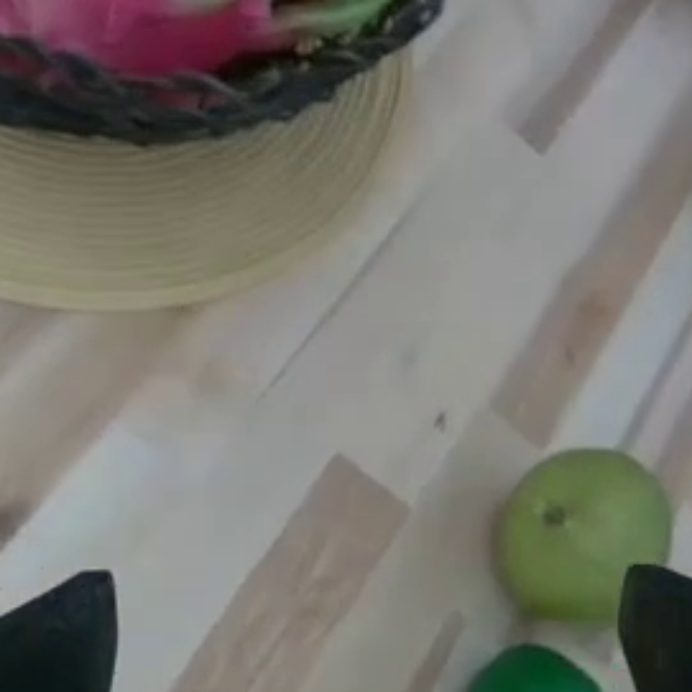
[request] Which is more close to camera, the green pear seen at (x=583, y=529) or the basket?
[reply] the basket
[request] Find the true width of the green pear seen at (x=583, y=529). Round it.
[reply] approx. 7 cm
